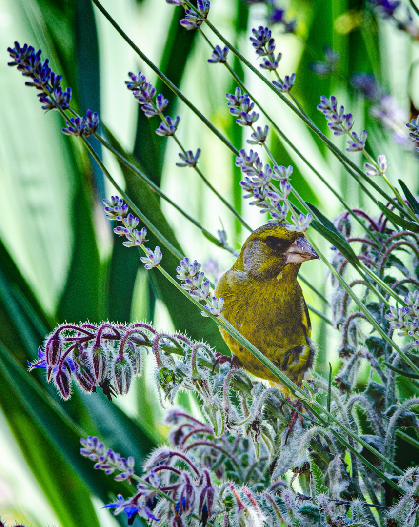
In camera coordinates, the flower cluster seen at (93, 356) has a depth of 31.1 centimetres.
